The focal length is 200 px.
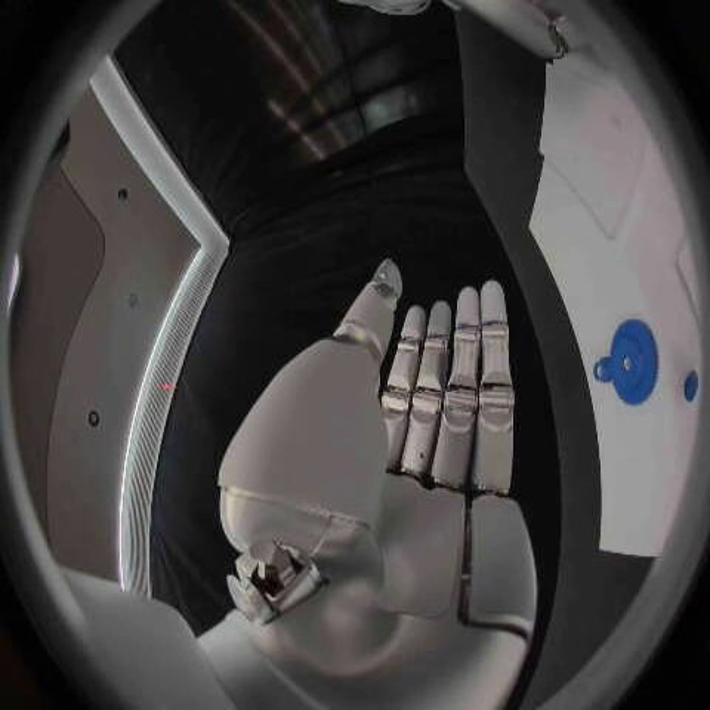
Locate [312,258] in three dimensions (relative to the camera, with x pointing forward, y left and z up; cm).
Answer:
(100.3, 23.3, 41.7)

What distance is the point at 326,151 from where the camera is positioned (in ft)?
3.370

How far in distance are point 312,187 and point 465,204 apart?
1.003 m

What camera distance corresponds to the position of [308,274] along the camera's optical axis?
0.967 metres

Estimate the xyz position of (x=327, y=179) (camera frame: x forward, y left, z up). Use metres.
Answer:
(1.164, 0.199, 0.967)

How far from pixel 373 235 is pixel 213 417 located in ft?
3.613

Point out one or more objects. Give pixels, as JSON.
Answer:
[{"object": "disc", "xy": [632, 360]}]

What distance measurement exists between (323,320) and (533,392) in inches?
31.48

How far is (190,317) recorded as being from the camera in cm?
122.9

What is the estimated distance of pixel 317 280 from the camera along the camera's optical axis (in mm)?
930

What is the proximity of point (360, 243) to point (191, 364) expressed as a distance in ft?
4.194

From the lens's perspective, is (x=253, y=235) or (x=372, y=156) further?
(x=253, y=235)

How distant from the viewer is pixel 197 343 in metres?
1.169

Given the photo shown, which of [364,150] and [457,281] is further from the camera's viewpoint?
[364,150]

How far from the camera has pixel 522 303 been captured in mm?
557

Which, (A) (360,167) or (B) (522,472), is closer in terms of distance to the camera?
(B) (522,472)

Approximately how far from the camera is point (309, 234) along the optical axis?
1.097m

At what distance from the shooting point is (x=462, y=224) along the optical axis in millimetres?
764
